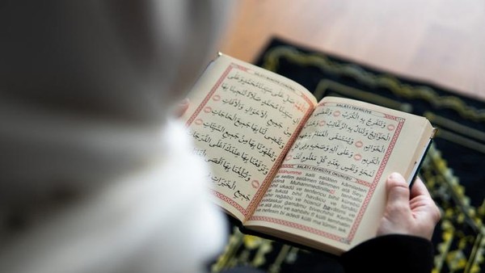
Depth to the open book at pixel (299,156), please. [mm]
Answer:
762 mm.
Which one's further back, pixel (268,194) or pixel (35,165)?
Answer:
Pixel (268,194).
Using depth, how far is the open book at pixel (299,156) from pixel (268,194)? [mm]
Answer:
47 mm.
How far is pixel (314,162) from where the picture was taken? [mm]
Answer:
751 mm.
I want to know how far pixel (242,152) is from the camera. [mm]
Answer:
772 mm.
